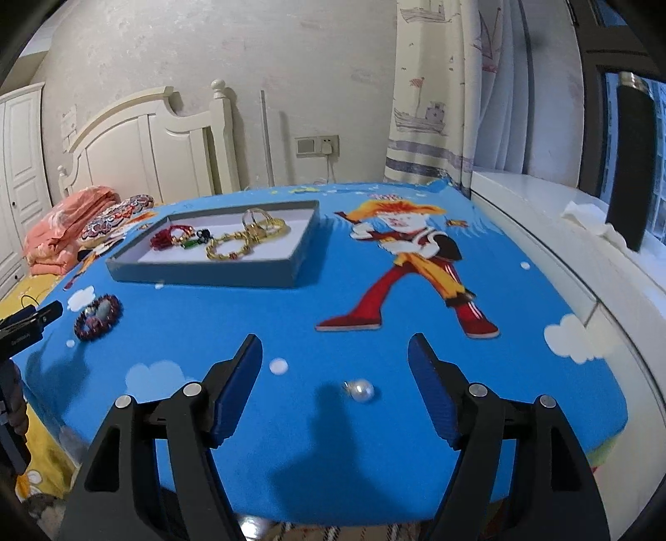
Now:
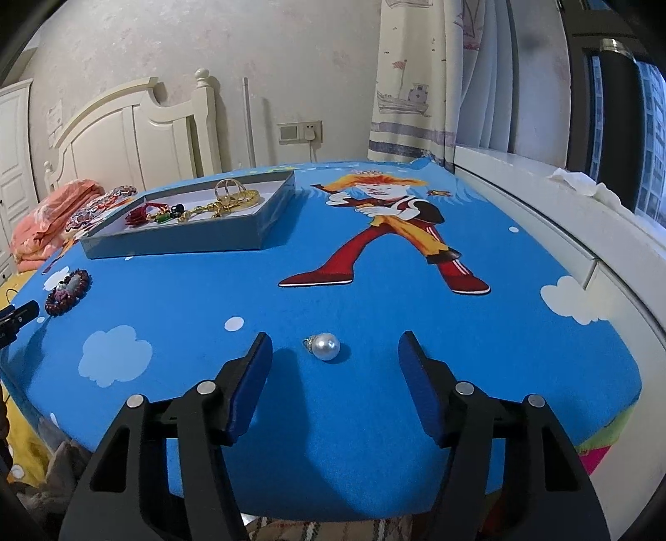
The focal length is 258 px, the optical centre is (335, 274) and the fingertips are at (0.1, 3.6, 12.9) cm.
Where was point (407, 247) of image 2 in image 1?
[428, 289]
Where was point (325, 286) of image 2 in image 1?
[357, 331]
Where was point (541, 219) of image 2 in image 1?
[551, 256]
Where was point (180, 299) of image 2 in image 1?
[221, 338]
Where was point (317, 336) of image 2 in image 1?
[354, 381]
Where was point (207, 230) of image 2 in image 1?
[240, 268]
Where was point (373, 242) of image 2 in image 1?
[397, 283]
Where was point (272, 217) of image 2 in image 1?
[302, 254]
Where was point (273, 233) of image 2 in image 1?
[303, 269]
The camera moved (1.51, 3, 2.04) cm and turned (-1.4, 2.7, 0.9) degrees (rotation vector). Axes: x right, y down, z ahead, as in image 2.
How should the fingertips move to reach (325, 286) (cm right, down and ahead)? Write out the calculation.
Match in image 1: (357, 331)
Lens distortion: small
Without the rotation = (357, 331) rotated by (1.4, -2.7, -0.9) degrees = (346, 324)
Parallax in y = 324 − 286 = 38 px
Pixels from centre = 324 − 274 = 50 px
Depth = (focal length × move down − pixels from centre × move ahead) ÷ parallax = (258 × 3 − 50 × 2.04) ÷ 38 = (774 − 102) ÷ 38 = 672 ÷ 38 = 17.7 cm
Right of the camera = (x − centre x) × depth ÷ focal length = (325 − 335) × 17.7 ÷ 258 = -0.7 cm
Down from the camera = (y − centre y) × depth ÷ focal length = (286 − 274) × 17.7 ÷ 258 = 0.8 cm
Offset = (right, down, depth) − fingertips = (-0.7, 0.8, 17.7) − (0.1, 3.6, 12.9) = (-0.8, -2.8, 4.8) cm
Between the fingers? no
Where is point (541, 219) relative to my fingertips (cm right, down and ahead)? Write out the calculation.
Match in image 1: (551, 256)
Lens distortion: too large to triangulate
Estimated depth ≈ 20.8 cm
Right of the camera ≈ 22.4 cm
Down from the camera ≈ -6.0 cm
Offset = (right, down, depth) − fingertips = (22.4, -6.0, 20.8) − (0.1, 3.6, 12.9) = (22.3, -9.6, 7.9) cm
Between the fingers? no
